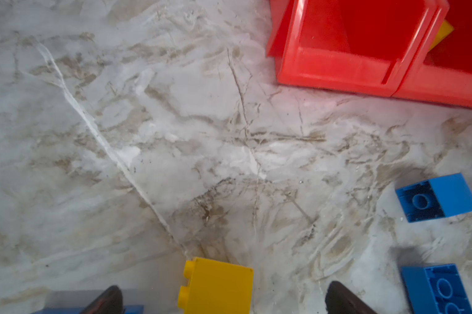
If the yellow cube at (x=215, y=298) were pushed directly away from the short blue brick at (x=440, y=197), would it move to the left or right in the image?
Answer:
left
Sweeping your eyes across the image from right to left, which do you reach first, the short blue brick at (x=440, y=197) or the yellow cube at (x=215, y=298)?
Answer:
the short blue brick
